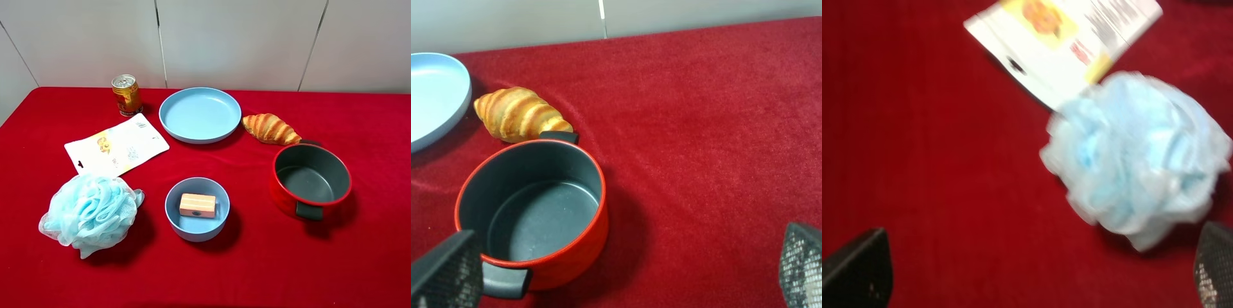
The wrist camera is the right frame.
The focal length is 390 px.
[request] To center the gripper's aim on the white printed packet at pixel (1066, 38), which vertical direction in the camera picture?
[reply] up
[request] In image terms, is the white printed packet at pixel (1066, 38) left of the end effector?
[reply] no
[request] How far in front of the end effector tip, along its axis, is the white printed packet at pixel (1066, 38), in millimeters? Roughly is fine.
[reply] about 342 mm
